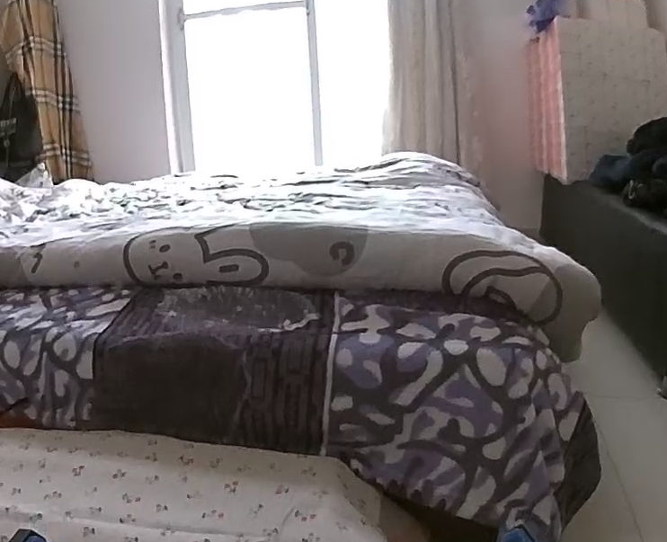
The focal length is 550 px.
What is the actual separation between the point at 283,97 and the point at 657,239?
1910 millimetres

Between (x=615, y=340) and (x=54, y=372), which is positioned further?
(x=615, y=340)

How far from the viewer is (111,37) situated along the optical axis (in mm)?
2533

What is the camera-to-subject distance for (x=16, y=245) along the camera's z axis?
2.663ft

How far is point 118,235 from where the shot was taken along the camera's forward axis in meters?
0.774

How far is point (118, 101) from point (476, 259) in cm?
250.2

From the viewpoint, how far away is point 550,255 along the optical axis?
2.189ft

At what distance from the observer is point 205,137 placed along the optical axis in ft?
8.886

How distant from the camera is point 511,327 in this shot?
0.594 metres

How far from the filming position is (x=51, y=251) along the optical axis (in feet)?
2.552

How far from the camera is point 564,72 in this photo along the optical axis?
1813mm

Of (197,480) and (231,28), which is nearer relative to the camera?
(197,480)

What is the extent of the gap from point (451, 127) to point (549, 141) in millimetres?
462

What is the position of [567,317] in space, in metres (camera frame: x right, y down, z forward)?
(0.288, 0.047, 0.639)

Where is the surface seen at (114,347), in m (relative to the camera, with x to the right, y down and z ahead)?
(-0.246, 0.081, 0.586)

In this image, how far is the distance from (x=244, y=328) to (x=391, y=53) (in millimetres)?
2069

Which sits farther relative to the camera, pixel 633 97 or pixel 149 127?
pixel 149 127

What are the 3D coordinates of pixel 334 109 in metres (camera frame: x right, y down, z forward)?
(0.018, -0.775, 2.574)

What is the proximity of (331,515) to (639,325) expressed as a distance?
3.867ft

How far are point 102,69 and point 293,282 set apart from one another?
8.070ft

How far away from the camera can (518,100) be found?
7.648ft

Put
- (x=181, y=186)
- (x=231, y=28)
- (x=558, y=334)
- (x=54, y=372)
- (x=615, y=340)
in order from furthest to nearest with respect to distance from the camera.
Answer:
1. (x=231, y=28)
2. (x=181, y=186)
3. (x=615, y=340)
4. (x=558, y=334)
5. (x=54, y=372)

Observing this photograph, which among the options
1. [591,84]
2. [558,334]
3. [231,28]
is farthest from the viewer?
[231,28]
